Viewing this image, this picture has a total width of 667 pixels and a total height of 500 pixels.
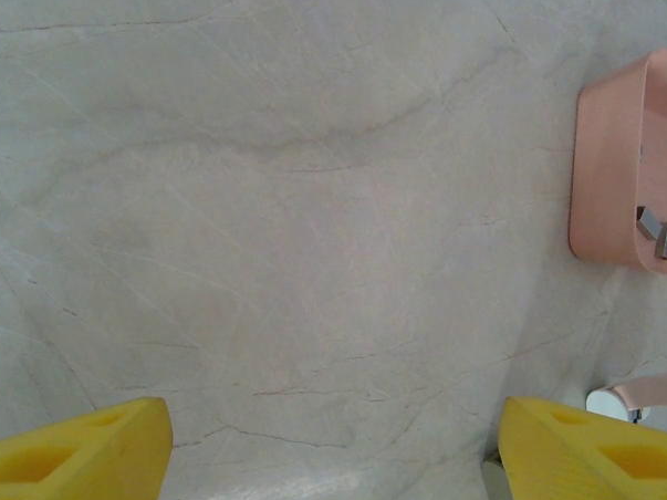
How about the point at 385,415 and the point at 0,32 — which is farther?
the point at 385,415

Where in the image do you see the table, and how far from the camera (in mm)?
(260,210), 185 mm

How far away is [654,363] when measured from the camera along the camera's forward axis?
327 millimetres

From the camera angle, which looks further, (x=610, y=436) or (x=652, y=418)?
(x=652, y=418)

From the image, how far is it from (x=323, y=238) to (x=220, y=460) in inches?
4.09

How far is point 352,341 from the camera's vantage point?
206mm

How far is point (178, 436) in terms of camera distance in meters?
0.170

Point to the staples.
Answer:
(655, 230)

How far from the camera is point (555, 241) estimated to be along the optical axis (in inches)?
10.79

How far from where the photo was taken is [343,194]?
204 millimetres

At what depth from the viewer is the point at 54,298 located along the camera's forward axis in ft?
0.495

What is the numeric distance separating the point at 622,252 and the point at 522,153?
8.1 centimetres

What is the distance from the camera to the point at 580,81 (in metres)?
0.285

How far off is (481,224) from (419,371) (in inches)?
3.49

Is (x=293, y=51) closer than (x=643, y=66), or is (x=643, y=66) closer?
(x=293, y=51)

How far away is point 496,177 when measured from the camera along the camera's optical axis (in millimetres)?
249

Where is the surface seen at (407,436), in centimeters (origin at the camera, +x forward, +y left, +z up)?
(22.1, -3.8, -9.6)

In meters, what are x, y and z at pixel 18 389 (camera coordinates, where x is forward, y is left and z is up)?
(0.146, 0.108, -0.048)

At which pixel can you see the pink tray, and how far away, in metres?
(608,155), 0.255 metres

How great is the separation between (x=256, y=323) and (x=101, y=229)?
70 mm
